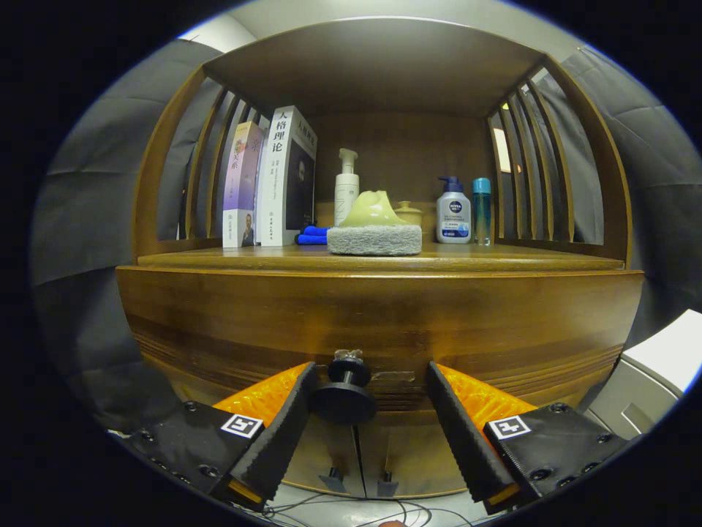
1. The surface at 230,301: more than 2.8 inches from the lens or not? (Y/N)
Y.
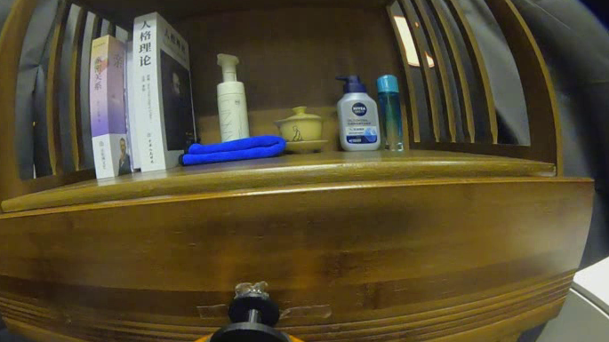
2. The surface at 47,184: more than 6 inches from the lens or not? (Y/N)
Y.
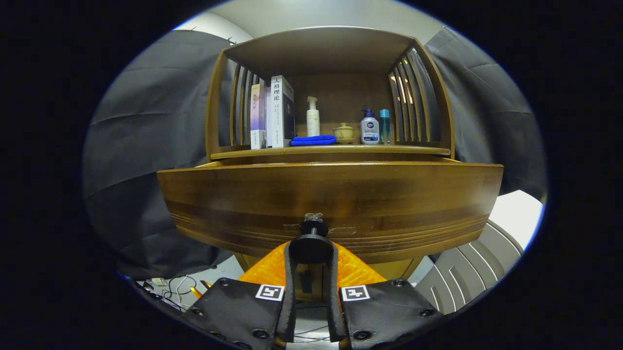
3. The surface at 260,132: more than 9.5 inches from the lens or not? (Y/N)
Y.
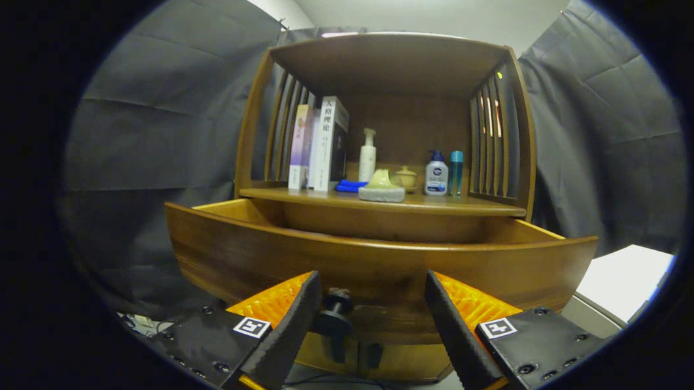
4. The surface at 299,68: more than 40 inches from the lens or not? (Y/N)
N.
